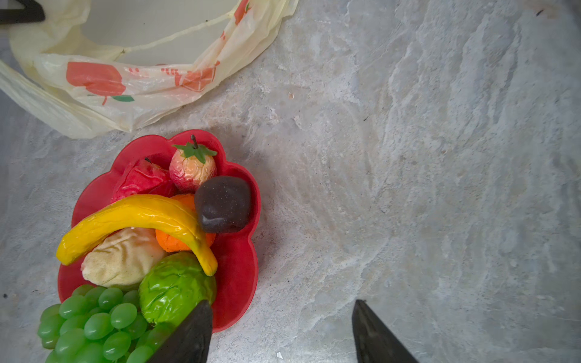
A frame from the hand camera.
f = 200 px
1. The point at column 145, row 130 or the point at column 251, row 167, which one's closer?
point at column 251, row 167
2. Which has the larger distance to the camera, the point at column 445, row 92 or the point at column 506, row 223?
point at column 445, row 92
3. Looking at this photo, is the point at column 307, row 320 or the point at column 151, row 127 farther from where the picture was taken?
point at column 151, row 127
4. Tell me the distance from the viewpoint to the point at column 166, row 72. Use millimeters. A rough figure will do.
258
